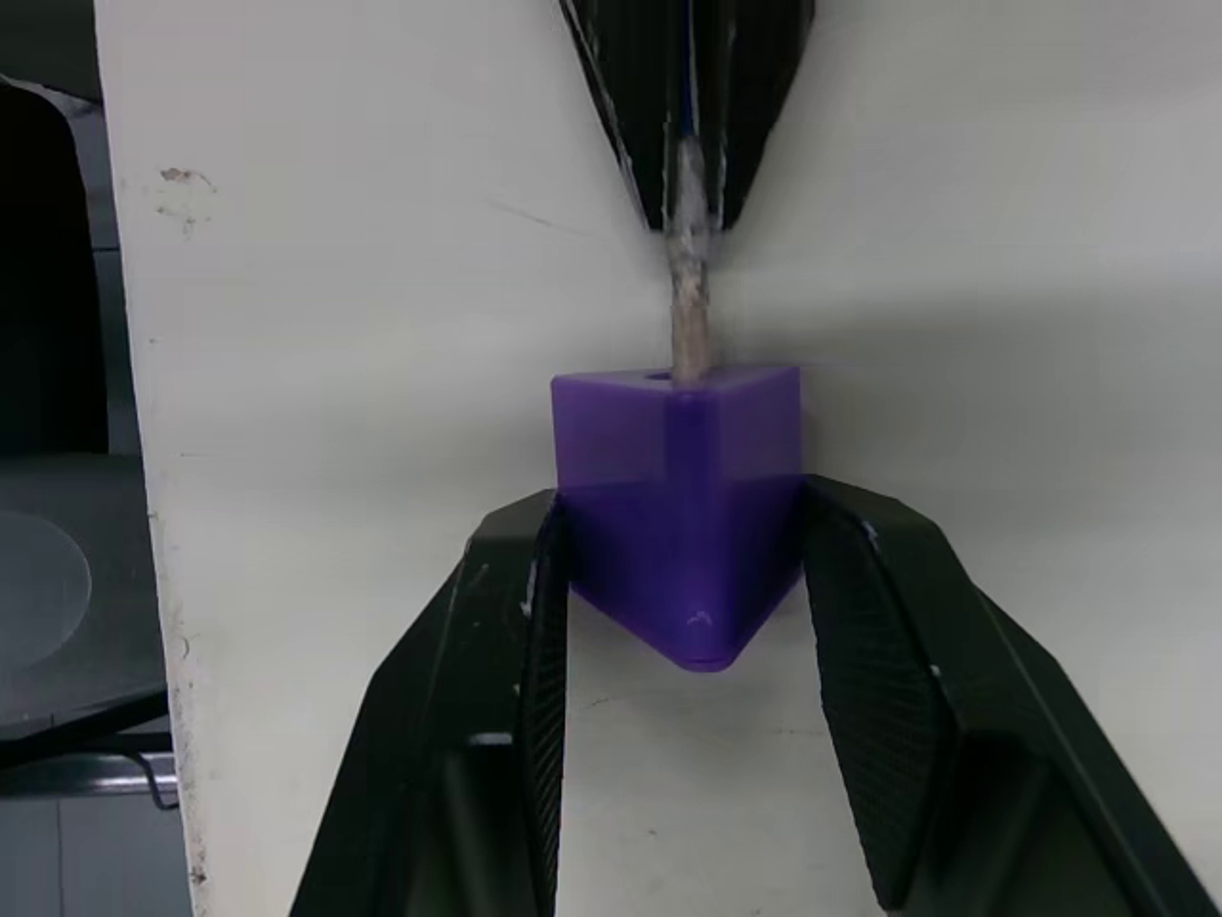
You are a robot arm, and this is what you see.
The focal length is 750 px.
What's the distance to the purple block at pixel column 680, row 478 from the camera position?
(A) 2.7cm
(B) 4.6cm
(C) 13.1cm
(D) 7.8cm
D
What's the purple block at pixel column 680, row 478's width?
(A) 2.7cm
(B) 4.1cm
A
